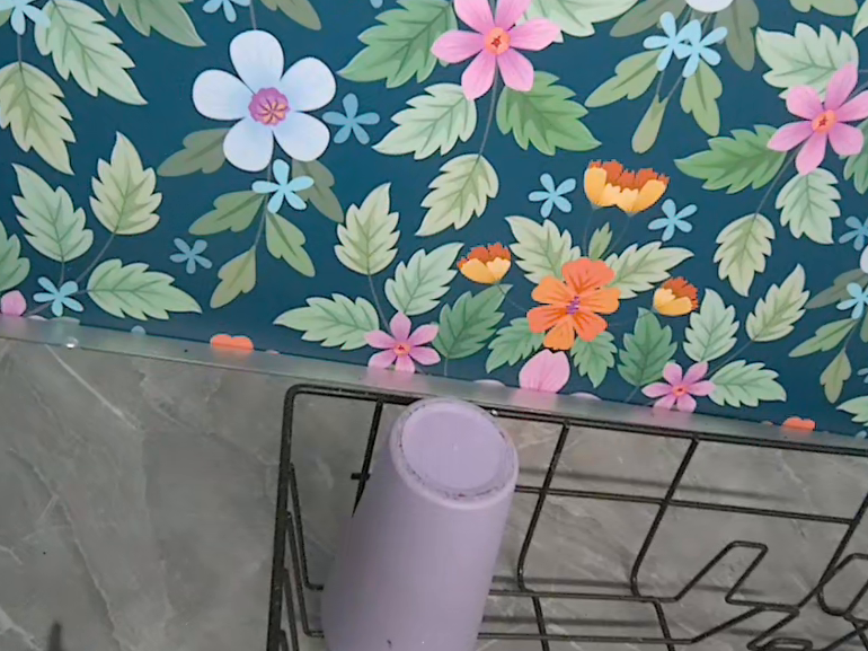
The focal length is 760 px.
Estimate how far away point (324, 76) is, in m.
0.47
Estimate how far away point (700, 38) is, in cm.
48.0
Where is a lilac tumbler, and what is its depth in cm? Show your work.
Location: (419, 555)
Edge pixels: (341, 527), (495, 569)
Apparent span = sqrt((495 - 341)^2 + (569 - 527)^2) = 160 px
True span: about 7.5 cm
Distance from the camera = focal length * true span / apparent span = 760 * 7.5 / 160 = 35.6 cm
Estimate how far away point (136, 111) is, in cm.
47.6
